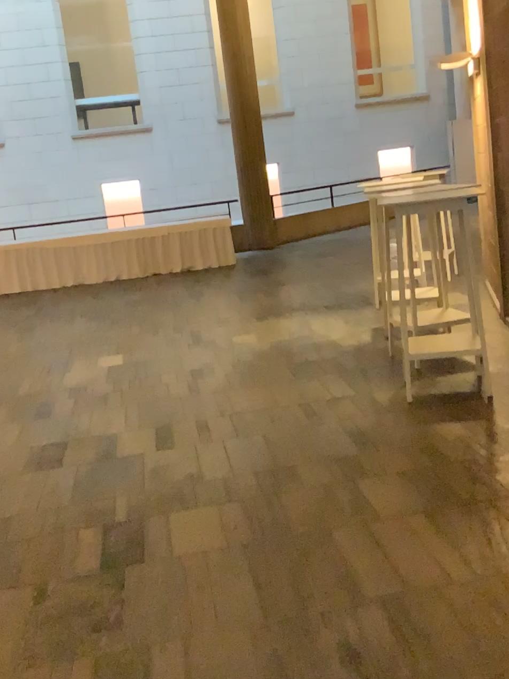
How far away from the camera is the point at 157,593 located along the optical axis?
123 inches

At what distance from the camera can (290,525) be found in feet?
11.7

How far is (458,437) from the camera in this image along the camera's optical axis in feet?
14.2

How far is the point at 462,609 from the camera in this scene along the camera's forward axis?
9.05 feet

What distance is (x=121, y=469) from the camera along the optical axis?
4.50 meters

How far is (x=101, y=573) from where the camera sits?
3.34 m

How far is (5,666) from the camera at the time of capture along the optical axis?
2.79 meters

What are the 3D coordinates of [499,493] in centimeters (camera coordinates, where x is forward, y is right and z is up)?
(361, 103, -65)

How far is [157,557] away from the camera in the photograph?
3416mm

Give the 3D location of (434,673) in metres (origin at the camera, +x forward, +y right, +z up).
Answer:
(2.45, 0.51, -0.94)

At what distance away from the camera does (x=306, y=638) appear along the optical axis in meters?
2.72
